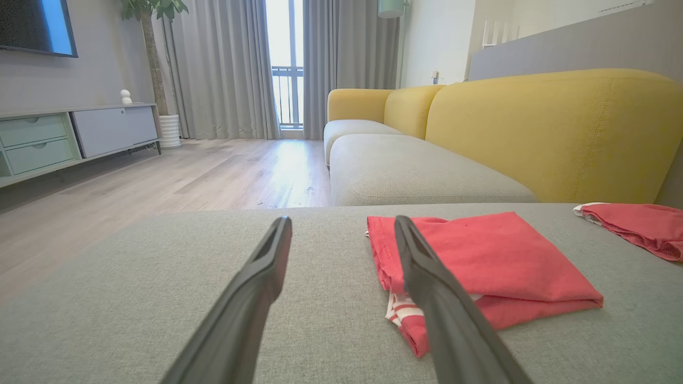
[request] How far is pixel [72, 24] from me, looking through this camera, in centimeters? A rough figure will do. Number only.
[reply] 192
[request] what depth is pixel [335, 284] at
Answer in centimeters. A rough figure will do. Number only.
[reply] 28
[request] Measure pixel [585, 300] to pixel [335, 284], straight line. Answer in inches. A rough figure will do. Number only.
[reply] 10
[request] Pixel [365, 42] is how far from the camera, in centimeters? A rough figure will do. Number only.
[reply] 336
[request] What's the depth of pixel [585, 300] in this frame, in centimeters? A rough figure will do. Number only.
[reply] 24
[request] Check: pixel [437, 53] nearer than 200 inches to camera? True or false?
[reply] True.
